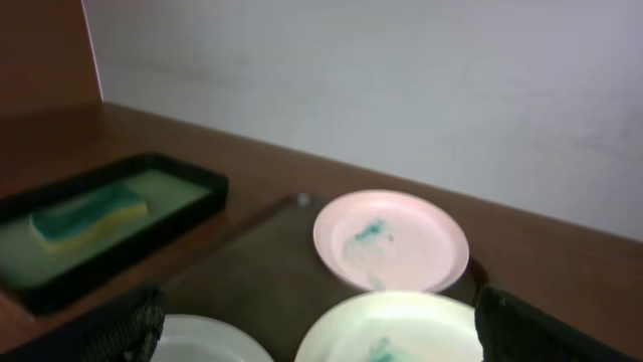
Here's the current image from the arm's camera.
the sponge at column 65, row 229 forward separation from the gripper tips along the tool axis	9.4in
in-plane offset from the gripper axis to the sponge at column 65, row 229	left: 11.5in; down: 5.3in
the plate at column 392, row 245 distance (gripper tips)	13.4in
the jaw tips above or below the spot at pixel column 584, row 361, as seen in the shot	above
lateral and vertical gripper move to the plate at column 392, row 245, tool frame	right: 3.6in; down: 7.0in
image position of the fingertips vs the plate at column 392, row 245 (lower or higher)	lower
